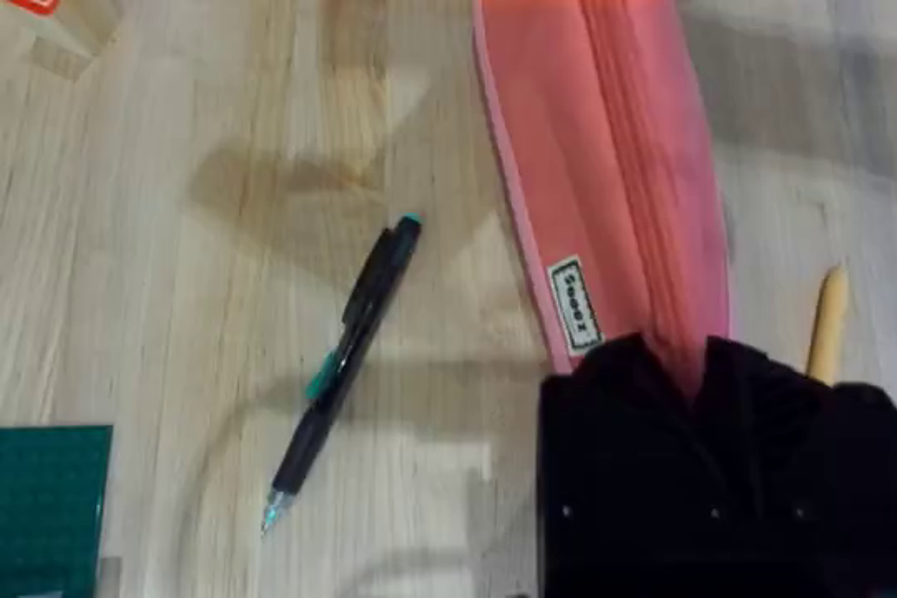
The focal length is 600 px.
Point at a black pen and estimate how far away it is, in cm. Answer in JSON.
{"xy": [341, 374], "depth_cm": 26.1}
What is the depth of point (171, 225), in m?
0.276
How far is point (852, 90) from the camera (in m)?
0.309
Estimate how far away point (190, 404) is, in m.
0.260
